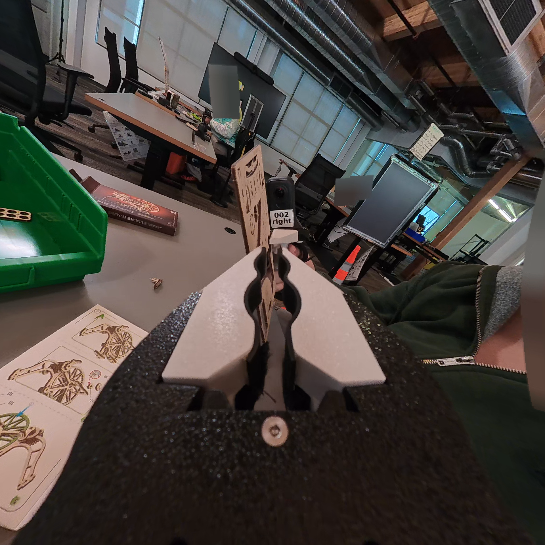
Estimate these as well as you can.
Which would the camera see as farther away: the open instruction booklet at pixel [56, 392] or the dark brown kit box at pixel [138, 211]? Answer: dark brown kit box
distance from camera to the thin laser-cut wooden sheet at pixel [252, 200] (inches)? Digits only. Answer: 6.8
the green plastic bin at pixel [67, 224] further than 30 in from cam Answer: No
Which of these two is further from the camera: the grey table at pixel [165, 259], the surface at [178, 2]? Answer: surface at [178, 2]
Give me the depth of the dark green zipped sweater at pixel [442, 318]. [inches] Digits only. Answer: 12.9
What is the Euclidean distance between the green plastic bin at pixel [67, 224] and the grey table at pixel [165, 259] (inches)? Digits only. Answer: 5.7
